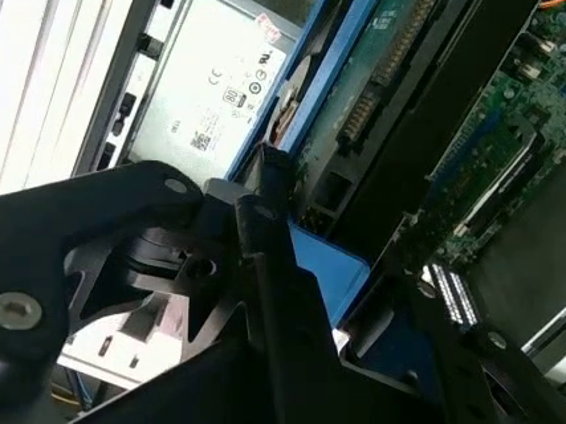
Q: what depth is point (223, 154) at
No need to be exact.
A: 32 centimetres
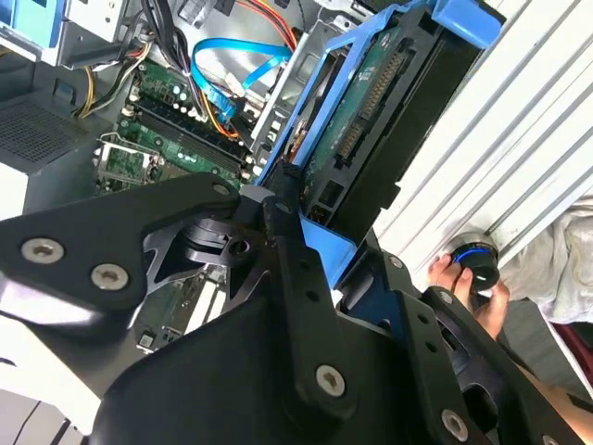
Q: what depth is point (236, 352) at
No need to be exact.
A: 7 centimetres
